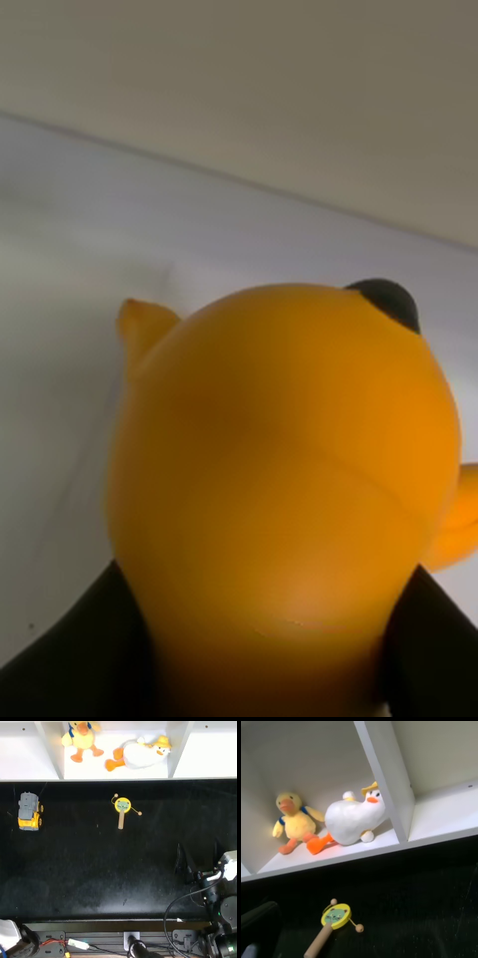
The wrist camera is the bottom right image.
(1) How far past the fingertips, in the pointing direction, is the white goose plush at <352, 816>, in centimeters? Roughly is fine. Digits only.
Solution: 25
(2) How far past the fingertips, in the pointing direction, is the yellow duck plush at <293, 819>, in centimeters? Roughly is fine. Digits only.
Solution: 35
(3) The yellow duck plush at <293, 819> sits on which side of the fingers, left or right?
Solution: left
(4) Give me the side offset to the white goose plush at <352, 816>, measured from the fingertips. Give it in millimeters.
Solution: left: 55
